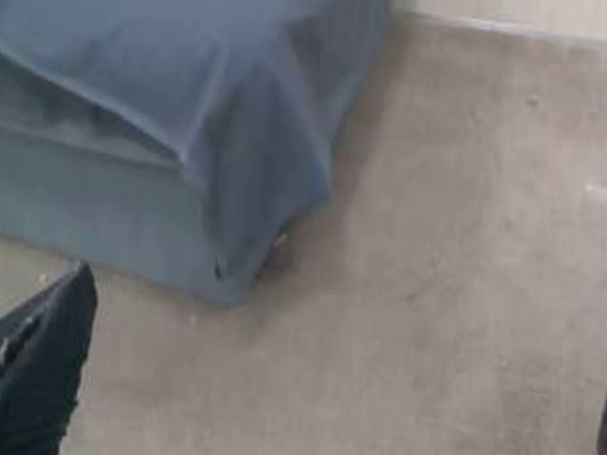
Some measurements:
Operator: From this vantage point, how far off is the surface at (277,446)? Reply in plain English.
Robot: The depth at the surface at (277,446) is 64.6 cm.
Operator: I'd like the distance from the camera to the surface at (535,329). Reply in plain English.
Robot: The surface at (535,329) appears at a camera distance of 74.1 cm.
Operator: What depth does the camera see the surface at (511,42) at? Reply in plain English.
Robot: Along the camera's viewing axis, the surface at (511,42) is 123.9 cm out.
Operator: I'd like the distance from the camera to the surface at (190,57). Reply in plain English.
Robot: Relative to the camera, the surface at (190,57) sits at a depth of 58.5 cm.
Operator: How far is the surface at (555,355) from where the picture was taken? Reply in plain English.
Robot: The estimated depth of the surface at (555,355) from the camera is 71.3 cm.
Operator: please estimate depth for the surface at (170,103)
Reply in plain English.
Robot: The distance between the lens and the surface at (170,103) is 58.5 cm.
